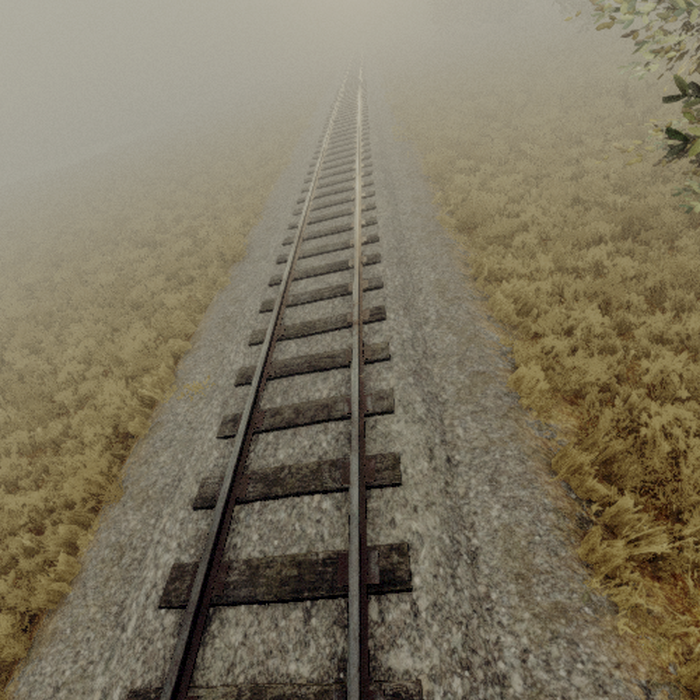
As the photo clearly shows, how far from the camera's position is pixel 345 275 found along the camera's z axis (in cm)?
925

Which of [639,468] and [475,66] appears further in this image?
[475,66]

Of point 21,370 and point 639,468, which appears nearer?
point 639,468

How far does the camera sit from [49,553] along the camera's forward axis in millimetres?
5781

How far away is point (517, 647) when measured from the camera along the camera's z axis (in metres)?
3.82

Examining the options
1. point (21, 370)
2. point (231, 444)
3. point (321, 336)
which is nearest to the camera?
point (231, 444)

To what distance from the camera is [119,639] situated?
14.7 feet

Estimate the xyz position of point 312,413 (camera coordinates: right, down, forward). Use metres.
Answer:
(-0.52, 0.84, 6.14)

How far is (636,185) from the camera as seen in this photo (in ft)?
34.1

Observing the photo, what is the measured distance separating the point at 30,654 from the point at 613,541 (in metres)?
5.94

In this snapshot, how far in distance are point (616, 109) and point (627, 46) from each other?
12.1 meters

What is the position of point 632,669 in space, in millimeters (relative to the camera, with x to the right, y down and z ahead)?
(2087, 2361, 3656)

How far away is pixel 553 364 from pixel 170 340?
23.3ft

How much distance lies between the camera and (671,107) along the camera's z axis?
41.6ft

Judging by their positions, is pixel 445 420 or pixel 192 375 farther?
pixel 192 375

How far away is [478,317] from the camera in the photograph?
7.45 m

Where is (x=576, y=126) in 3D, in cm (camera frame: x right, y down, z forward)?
(697, -696, 1382)

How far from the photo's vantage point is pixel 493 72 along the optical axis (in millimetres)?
24999

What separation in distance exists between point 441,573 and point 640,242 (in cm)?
730

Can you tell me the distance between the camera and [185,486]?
576 cm

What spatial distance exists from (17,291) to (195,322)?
8.84 m

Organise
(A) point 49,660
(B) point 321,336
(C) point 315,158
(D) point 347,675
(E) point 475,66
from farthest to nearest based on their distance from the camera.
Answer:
(E) point 475,66
(C) point 315,158
(B) point 321,336
(A) point 49,660
(D) point 347,675

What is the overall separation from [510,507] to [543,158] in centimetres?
1107
